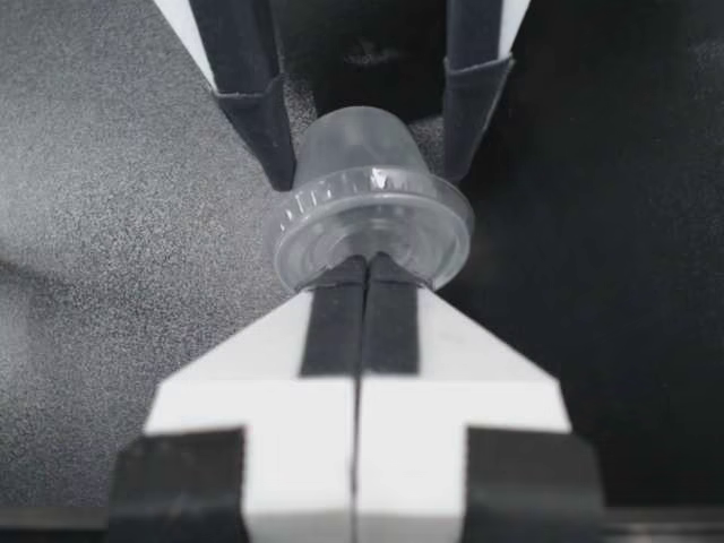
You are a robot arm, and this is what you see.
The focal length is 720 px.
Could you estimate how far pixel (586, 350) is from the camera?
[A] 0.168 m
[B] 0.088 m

[A]

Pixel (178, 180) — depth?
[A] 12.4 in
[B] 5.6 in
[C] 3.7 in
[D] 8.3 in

[D]

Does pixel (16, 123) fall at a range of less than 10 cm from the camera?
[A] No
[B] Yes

[A]

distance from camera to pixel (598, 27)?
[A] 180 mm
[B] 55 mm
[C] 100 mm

[A]

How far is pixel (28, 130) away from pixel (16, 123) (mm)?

6 mm

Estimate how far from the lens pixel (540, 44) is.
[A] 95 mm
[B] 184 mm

[B]

